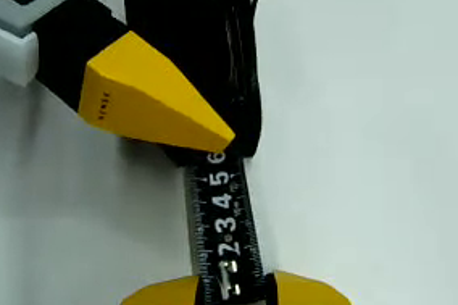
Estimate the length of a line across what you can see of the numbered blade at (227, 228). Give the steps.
Physical size ≈ 2.5 cm
Edge pixels: (191, 235), (253, 224)
Size in pixels = √((253 - 191)² + (235 - 224)²) = 63 px
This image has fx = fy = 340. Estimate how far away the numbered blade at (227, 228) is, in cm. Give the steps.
Depth = focal length × physical size / size in pixels = 340 × 2.5 / 63 = 13.5 cm
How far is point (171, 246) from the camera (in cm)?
13.8
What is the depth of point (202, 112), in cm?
11.9
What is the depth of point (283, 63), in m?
0.188
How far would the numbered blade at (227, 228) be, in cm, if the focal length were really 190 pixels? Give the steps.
Depth = focal length × physical size / size in pixels = 190 × 2.5 / 63 = 7.5 cm
